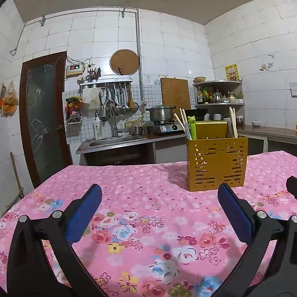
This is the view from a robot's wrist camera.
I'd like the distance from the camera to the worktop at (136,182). It's 39.9 centimetres away.
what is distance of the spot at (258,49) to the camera I'd estimate 109.9 centimetres.
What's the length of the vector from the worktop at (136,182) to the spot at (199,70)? About 216.8 centimetres.
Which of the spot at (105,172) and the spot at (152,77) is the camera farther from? The spot at (152,77), I'd say.
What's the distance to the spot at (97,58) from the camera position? 136.2 centimetres or so.
